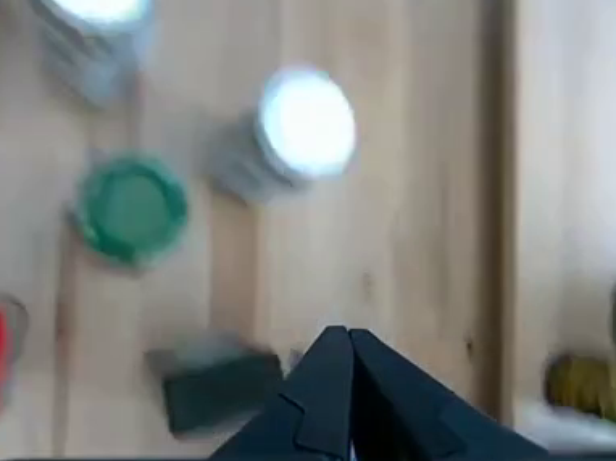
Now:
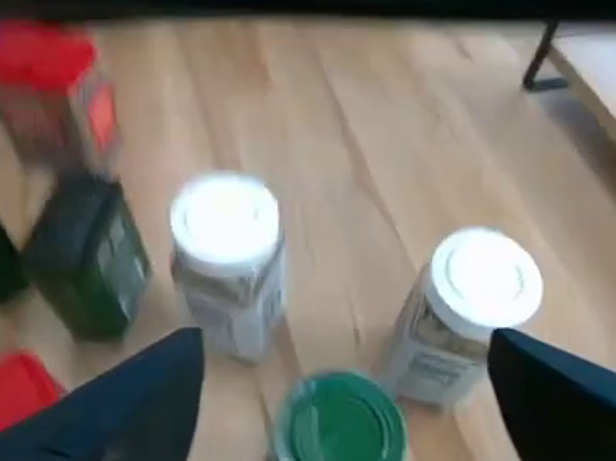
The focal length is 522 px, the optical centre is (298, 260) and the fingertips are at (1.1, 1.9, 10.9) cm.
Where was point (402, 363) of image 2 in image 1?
[225, 163]
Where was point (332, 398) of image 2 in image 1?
[138, 179]
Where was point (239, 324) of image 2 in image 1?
[87, 73]
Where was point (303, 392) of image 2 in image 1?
[116, 169]
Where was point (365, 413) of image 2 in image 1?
[161, 198]
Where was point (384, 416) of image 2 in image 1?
[176, 196]
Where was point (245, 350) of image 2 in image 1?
[90, 92]
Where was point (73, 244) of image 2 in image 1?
out of view
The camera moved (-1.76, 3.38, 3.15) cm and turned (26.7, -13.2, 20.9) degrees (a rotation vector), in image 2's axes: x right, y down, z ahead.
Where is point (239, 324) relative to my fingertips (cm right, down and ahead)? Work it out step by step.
Match in image 1: (87, 73)
Lens distortion: small
Without the rotation = (87, 73) rotated by (-26.7, 13.2, -20.9) degrees = (215, 382)
Disparity in y = 382 - 324 = 58 px
Pixels from centre = 382 - 260 = 122 px
Depth = (focal length * move down - pixels from centre * move ahead) / disparity = (522 * 3.38 - 122 * 3.15) / 58 = (1764.36 - 384.3) / 58 = 1380.06 / 58 = 23.8 cm
Right of the camera = (x - centre x) * depth / focal length = (239 - 298) * 23.8 / 522 = -2.7 cm
Down from the camera = (y - centre y) * depth / focal length = (324 - 260) * 23.8 / 522 = 2.9 cm
Offset = (right, down, depth) - fingertips = (-2.7, 2.9, 23.8) - (1.1, 1.9, 10.9) = (-3.8, 1.0, 12.9) cm
Would the fingertips close on that exact spot? no
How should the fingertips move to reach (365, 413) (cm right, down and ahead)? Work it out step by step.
Match in image 1: (161, 198)
Lens distortion: small
Without the rotation = (161, 198) rotated by (-26.7, 13.2, -20.9) degrees = (311, 477)
Disparity in y = 477 - 413 = 64 px
Pixels from centre = 477 - 260 = 217 px
Depth = (focal length * move down - pixels from centre * move ahead) / disparity = (522 * 3.38 - 217 * 3.15) / 64 = (1764.36 - 683.55) / 64 = 1080.81 / 64 = 16.9 cm
Right of the camera = (x - centre x) * depth / focal length = (365 - 298) * 16.9 / 522 = 2.2 cm
Down from the camera = (y - centre y) * depth / focal length = (413 - 260) * 16.9 / 522 = 5.0 cm
Offset = (right, down, depth) - fingertips = (2.2, 5.0, 16.9) - (1.1, 1.9, 10.9) = (1.1, 3.1, 6.0) cm
Would the fingertips close on that exact spot? no
